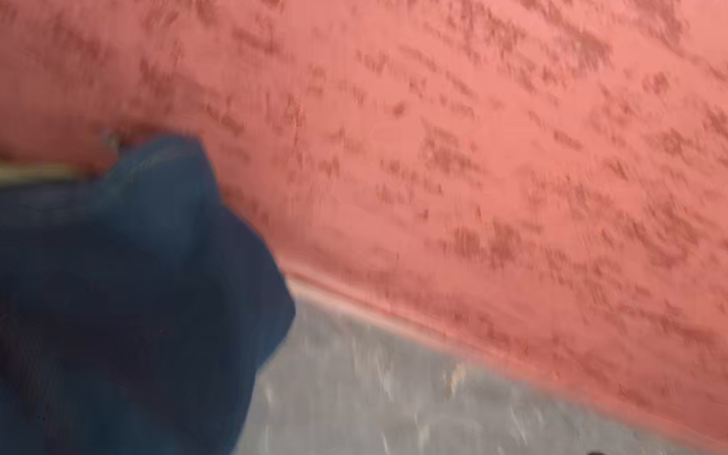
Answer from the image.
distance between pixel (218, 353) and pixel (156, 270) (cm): 6.0
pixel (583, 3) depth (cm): 27.9
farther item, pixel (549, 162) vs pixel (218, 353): pixel (549, 162)
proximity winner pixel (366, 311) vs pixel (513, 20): pixel (513, 20)
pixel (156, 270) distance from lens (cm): 27.5
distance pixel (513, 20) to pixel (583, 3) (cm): 4.0
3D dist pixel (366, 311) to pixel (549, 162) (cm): 20.7
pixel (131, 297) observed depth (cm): 25.8
